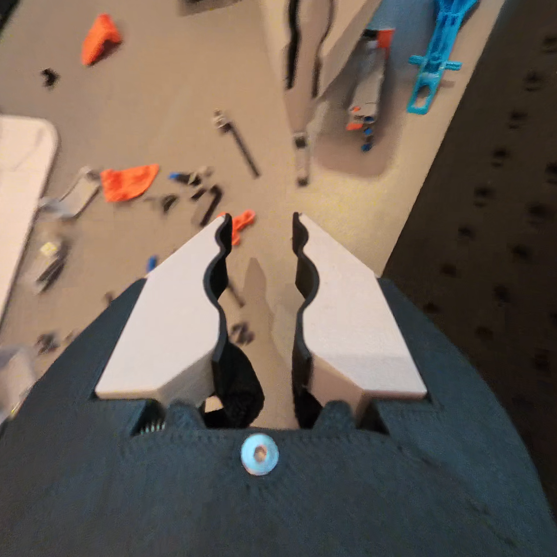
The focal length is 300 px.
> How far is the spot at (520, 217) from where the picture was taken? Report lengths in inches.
5.8 in
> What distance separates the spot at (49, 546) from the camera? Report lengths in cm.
4.2 cm
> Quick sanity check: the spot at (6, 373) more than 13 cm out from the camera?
yep
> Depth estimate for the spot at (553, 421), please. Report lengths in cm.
14.2 cm
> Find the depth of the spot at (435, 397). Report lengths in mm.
66 mm
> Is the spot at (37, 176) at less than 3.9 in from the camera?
nope
